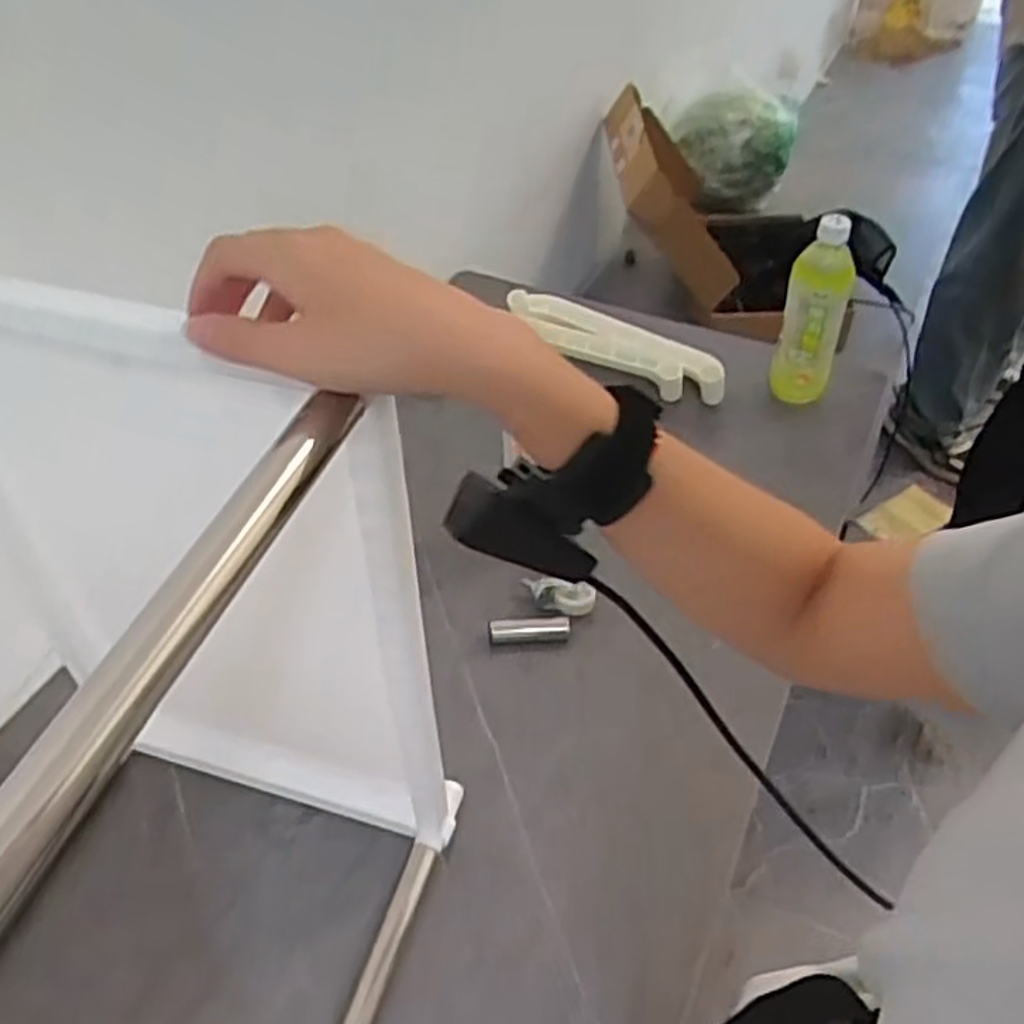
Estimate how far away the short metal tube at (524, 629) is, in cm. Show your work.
Edge pixels: (488, 633), (570, 628)
Real span ≈ 7.7 cm
Span in the image = √((570 - 488)² + (633 - 628)²) = 82 px
Focal length ≈ 900 px
Depth = focal length × real span / span in the image = 900 × 7.7 / 82 = 84.5 cm
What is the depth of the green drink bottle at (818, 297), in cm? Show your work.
Edge pixels: (841, 213), (788, 404)
Real span ≈ 23.0 cm
Span in the image = √((841 - 788)² + (404 - 213)²) = 198 px
Depth = focal length × real span / span in the image = 900 × 23.0 / 198 = 104.5 cm
